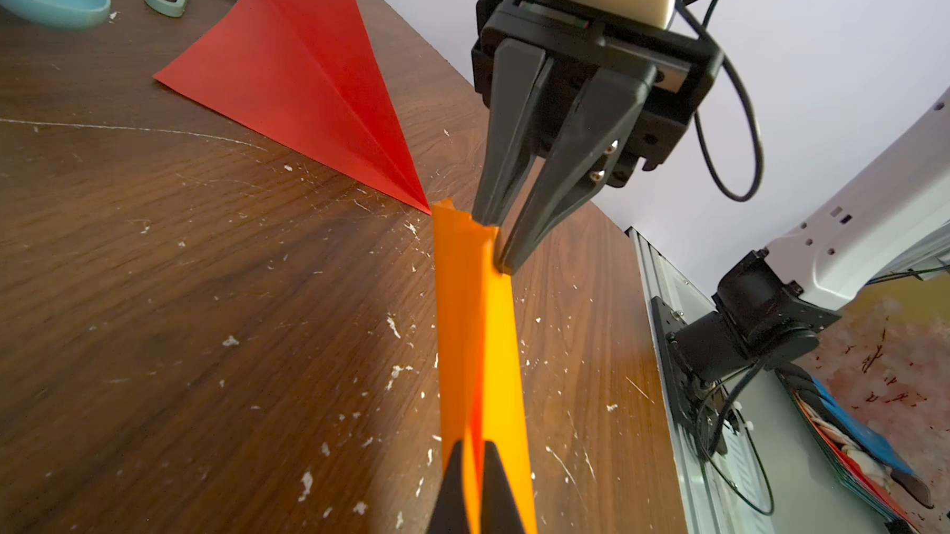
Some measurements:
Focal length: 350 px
Input: Does the folded red paper seen at (302, 66) appear on the left or right relative to the tool tip?
a. right
b. left
Output: b. left
Input: distance camera the folded red paper seen at (302, 66)
a. 481 millimeters
b. 304 millimeters
Output: b. 304 millimeters
Input: The folded red paper seen at (302, 66) relative to the end effector axis, up/down, as seen from the wrist camera?
a. up by 79 millimeters
b. down by 79 millimeters
Output: a. up by 79 millimeters
